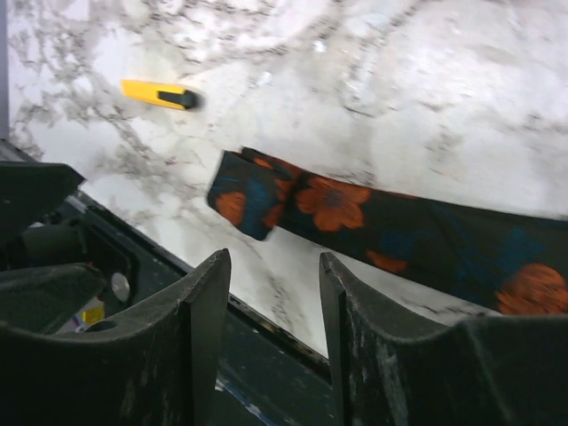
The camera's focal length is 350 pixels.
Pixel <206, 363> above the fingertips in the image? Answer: No.
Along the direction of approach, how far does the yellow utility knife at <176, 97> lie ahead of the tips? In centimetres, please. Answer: Looks like 14.6 cm.
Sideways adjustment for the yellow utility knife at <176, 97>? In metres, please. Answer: My estimate is 0.074 m left.
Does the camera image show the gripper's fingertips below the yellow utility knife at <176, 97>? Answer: Yes.
